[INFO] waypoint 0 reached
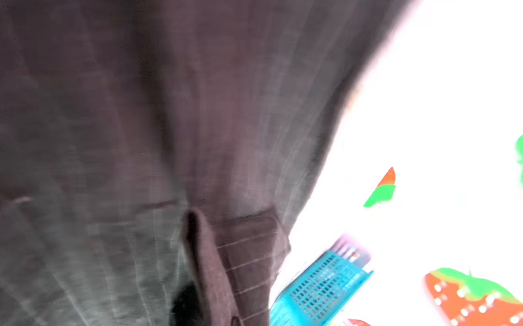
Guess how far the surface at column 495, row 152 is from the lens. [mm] 445 millimetres
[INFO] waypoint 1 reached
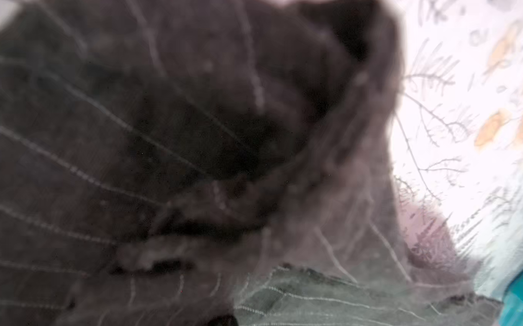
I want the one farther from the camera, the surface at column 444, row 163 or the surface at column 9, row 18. the surface at column 444, row 163
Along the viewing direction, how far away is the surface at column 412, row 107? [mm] 104 millimetres
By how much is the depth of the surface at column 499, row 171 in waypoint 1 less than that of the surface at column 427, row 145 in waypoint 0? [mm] 315 millimetres
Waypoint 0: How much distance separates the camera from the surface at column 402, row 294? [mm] 674 millimetres
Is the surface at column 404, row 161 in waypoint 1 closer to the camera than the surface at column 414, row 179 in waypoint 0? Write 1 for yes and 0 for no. 1
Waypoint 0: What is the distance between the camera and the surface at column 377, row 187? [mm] 606 millimetres
